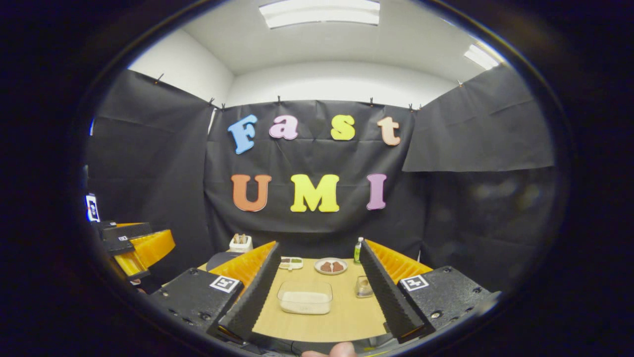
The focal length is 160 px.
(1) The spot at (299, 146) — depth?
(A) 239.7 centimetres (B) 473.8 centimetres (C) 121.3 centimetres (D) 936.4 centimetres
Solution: (C)
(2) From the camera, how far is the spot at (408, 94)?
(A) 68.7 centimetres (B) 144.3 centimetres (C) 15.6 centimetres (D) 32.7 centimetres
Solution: (B)
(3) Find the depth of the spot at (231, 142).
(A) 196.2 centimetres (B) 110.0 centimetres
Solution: (B)
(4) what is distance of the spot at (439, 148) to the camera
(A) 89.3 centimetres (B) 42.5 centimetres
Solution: (A)
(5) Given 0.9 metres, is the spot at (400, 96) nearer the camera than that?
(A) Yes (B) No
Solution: (B)
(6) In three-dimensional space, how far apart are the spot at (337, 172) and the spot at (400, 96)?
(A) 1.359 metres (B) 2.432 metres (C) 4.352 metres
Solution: (A)
